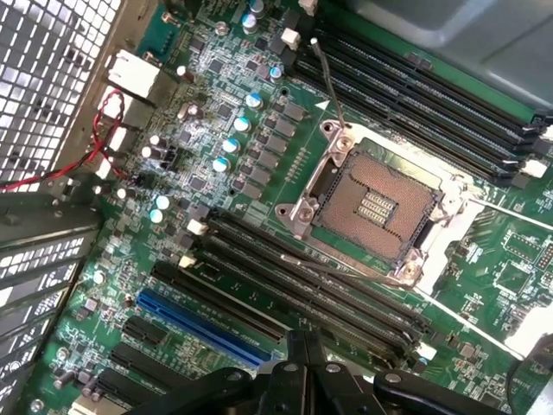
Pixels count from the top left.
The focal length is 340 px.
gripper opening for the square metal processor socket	5.9 centimeters
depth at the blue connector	20.6 centimeters
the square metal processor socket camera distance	20.2 centimeters
